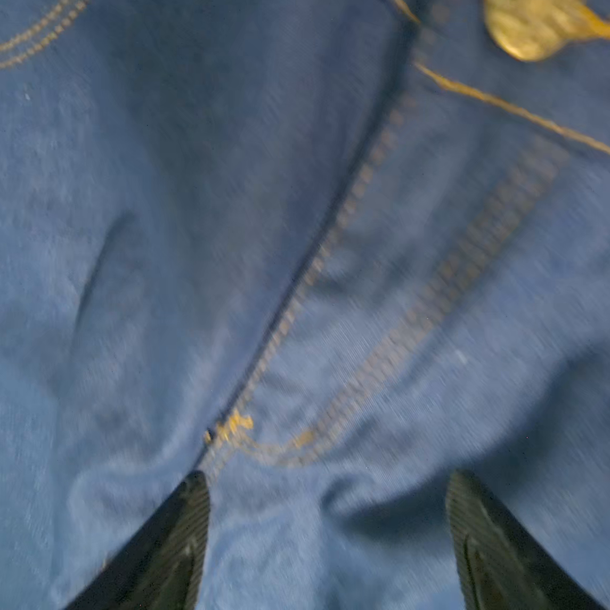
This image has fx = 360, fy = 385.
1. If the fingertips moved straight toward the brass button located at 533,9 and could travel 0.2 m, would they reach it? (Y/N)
Y
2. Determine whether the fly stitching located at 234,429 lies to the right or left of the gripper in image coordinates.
left
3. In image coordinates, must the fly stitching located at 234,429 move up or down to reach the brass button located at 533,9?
up
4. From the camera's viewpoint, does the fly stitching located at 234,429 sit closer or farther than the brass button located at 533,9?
farther
